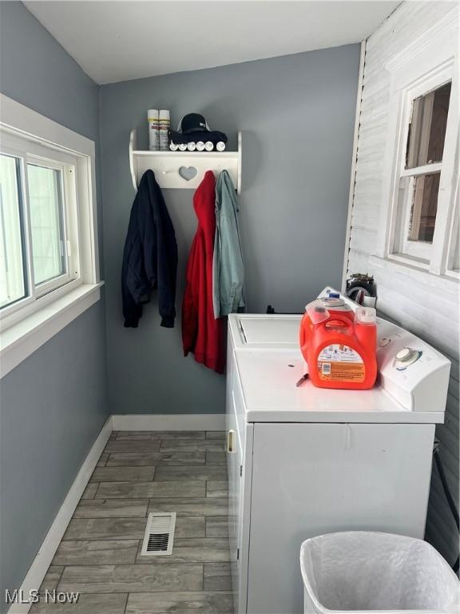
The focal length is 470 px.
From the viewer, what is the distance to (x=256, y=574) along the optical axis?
145cm

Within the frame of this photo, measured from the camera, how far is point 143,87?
2617mm

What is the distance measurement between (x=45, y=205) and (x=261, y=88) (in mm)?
1342

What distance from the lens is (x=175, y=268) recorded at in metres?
2.73

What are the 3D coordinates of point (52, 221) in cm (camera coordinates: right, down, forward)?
(-86, -41, 227)

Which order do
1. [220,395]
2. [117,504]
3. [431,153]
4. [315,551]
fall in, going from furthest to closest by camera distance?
[220,395], [117,504], [431,153], [315,551]

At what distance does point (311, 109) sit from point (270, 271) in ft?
3.09

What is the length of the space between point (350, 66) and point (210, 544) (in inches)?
99.3

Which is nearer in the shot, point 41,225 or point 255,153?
point 41,225

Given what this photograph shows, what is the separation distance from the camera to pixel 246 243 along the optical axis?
2795 mm

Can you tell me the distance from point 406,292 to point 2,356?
1.51 meters

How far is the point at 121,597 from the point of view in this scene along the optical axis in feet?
5.88

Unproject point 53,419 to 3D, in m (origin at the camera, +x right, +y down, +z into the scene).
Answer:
(-0.74, 0.47, 1.98)

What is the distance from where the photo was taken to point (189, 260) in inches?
107

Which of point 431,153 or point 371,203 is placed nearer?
point 431,153

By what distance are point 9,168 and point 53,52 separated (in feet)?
1.85

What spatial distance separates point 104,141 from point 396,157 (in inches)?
62.8

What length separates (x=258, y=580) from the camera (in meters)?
1.45

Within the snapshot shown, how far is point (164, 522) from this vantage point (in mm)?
2195

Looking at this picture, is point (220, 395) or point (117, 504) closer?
point (117, 504)

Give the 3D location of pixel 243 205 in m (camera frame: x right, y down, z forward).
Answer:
(0.08, -0.59, 2.74)

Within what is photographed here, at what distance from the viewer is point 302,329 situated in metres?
1.67

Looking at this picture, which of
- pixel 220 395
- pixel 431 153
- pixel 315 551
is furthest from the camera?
pixel 220 395
